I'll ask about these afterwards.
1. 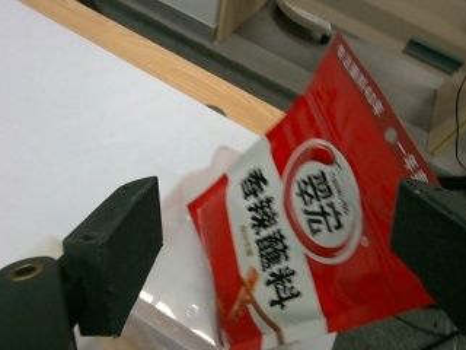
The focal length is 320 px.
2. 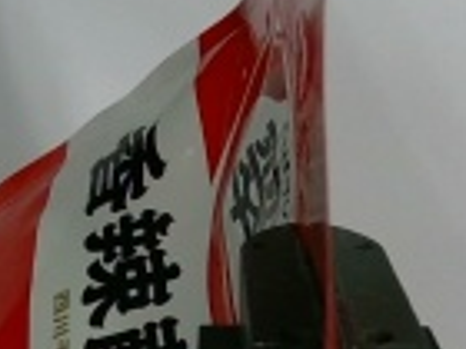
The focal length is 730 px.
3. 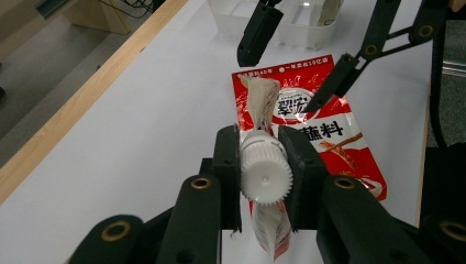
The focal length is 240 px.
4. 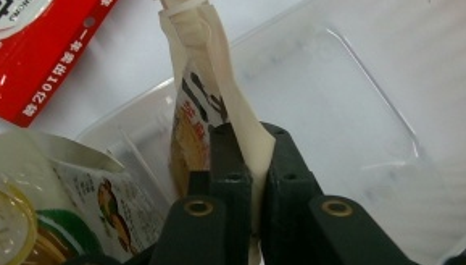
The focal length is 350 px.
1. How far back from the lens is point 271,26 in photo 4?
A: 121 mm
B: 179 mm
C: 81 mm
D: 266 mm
D
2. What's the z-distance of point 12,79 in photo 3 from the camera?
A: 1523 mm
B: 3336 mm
A
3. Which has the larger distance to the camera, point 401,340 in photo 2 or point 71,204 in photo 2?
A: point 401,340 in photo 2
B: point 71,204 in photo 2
B
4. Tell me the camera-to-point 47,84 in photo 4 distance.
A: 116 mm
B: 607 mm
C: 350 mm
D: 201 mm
D
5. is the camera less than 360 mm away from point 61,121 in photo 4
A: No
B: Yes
B
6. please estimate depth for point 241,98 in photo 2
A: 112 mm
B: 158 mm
B
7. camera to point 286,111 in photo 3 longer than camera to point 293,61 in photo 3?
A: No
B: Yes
A
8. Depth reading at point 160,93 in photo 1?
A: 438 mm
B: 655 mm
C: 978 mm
A
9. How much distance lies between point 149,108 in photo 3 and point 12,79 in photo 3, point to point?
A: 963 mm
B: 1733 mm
B
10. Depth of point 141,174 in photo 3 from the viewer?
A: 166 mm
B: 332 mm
B
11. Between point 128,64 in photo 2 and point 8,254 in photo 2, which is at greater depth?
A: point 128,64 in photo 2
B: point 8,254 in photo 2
A
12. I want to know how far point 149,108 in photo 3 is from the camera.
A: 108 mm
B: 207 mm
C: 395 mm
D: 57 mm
C
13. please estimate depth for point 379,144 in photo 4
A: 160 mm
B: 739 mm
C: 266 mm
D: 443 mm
C
